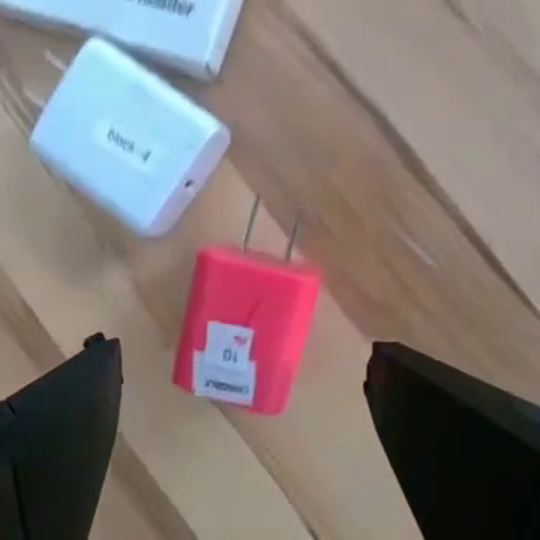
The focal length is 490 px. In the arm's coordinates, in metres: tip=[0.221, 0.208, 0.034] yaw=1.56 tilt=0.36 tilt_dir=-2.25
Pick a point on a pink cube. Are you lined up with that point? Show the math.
Pink cube: pixel (257, 330)
Spot straight below the gripper: (261, 337)
Gap right in the image: about -0.001 m
Gap up in the image: about 0.001 m
Image right, in the arm's axes = (cos(yaw), sin(yaw)) = (cos(1.56), sin(1.56)) = (0.011, 1.000)
Image up, in the arm's axes = (-sin(yaw), cos(yaw)) = (-1.000, 0.011)
Move = gap right * image right + gap up * image up = -0.001 * (0.011, 1.000) + 0.001 * (-1.000, 0.011) = (-0.001, -0.001) m
New position = tip + move = (0.221, 0.208) + (-0.001, -0.001) = (0.220, 0.207) m
Distance to move = sqrt((-0.001)^2 + (-0.001)^2) = 0.001 m
Lined up (within 0.02 m)? 0.001 < 0.02, so yes
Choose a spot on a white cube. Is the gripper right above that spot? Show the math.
White cube: pixel (128, 135)
Spot straight below the gripper: (261, 337)
Gap right in the image: about -0.037 m
Gap up in the image: about 0.051 m
Image right, in the arm's axes = (cos(yaw), sin(yaw)) = (cos(1.56), sin(1.56)) = (0.011, 1.000)
Image up, in the arm's axes = (-sin(yaw), cos(yaw)) = (-1.000, 0.011)
Move = gap right * image right + gap up * image up = -0.037 * (0.011, 1.000) + 0.051 * (-1.000, 0.011) = (-0.051, -0.036) m
New position = tip + move = (0.221, 0.208) + (-0.051, -0.036) = (0.170, 0.172) m
Distance to move = sqrt((-0.051)^2 + (-0.036)^2) = 0.062 m
Lined up (within 0.02 m)? 0.062 >= 0.02, so no
